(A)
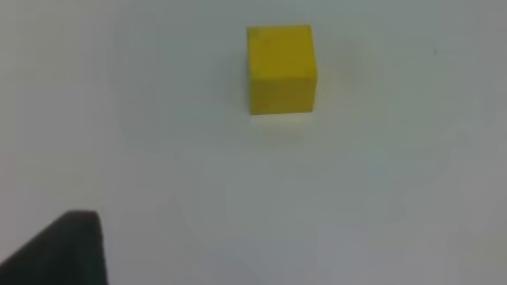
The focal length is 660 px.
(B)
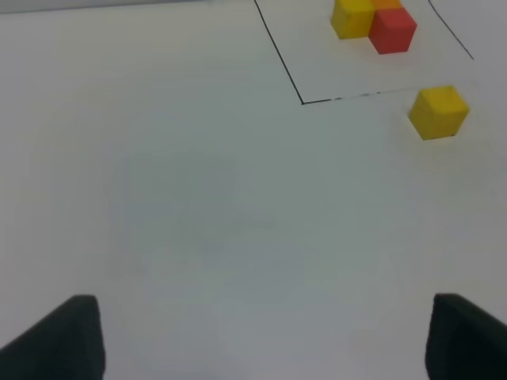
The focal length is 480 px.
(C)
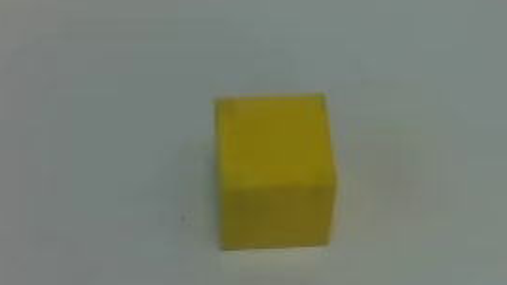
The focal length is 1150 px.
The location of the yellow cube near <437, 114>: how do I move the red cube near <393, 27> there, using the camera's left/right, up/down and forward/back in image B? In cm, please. 1.8 right; 12.3 down; 9.7 back
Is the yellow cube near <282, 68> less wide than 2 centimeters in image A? No.
